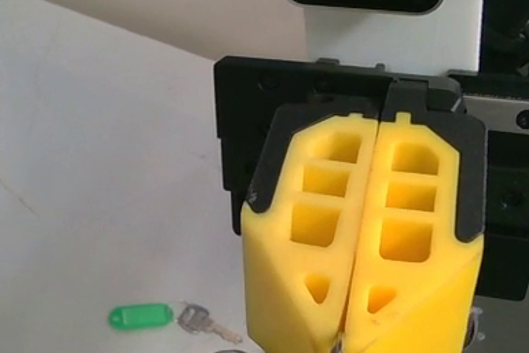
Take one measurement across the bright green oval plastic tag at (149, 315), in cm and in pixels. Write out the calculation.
Physical size ≈ 4.8 cm
Endpoints: (108, 319), (173, 313)
Apparent size = √((173 − 108)² + (319 − 313)²) = 65 px
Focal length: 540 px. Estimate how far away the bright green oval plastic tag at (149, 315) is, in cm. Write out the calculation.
Distance = focal length × physical size / apparent size = 540 × 4.8 / 65 = 39.9 cm
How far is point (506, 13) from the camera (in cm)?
20.5
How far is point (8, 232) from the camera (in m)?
0.435
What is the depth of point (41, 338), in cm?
38.7
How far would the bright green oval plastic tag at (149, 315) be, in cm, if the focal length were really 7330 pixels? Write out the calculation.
Distance = focal length × physical size / apparent size = 7330 × 4.8 / 65 = 541.3 cm
